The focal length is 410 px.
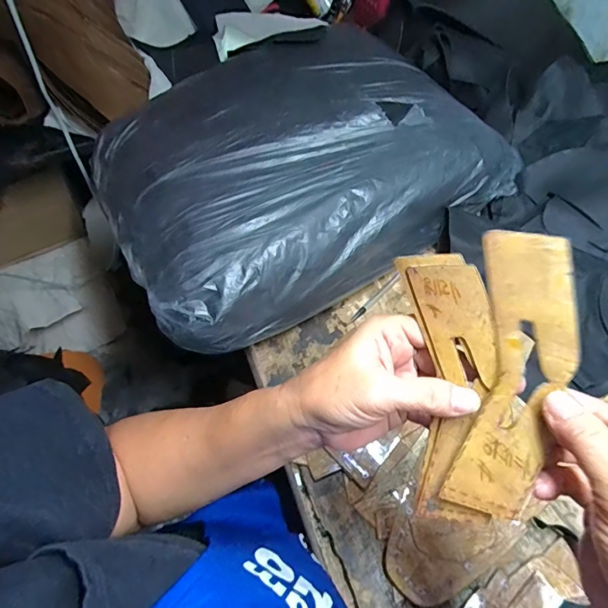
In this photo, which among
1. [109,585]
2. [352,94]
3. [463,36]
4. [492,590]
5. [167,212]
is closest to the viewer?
[109,585]

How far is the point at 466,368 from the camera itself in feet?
0.762

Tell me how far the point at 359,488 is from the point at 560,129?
53.3cm

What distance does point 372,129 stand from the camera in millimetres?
515

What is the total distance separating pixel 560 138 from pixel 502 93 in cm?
10.4

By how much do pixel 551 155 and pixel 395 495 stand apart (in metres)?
0.488

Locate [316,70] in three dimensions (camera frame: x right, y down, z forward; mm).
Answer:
(18, -325, 575)

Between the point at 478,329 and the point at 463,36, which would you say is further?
the point at 463,36

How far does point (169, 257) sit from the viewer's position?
465mm

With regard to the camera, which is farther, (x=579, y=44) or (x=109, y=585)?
(x=579, y=44)

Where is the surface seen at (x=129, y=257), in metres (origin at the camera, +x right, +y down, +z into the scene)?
(-0.218, -0.058, 0.517)

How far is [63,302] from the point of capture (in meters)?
1.066

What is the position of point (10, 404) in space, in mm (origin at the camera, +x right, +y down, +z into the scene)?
(-185, 63, 260)

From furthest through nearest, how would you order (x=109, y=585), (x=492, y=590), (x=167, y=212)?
(x=167, y=212)
(x=492, y=590)
(x=109, y=585)

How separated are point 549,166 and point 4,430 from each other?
65.4 centimetres

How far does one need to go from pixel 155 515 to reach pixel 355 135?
457 millimetres

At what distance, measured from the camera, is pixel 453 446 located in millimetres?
229

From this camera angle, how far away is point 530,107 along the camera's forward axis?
574 millimetres

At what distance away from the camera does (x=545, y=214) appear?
54.6 cm

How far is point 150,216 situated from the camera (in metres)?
0.492

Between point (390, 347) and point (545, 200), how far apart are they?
445 millimetres

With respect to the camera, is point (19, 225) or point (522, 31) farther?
point (19, 225)

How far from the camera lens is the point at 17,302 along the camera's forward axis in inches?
41.61
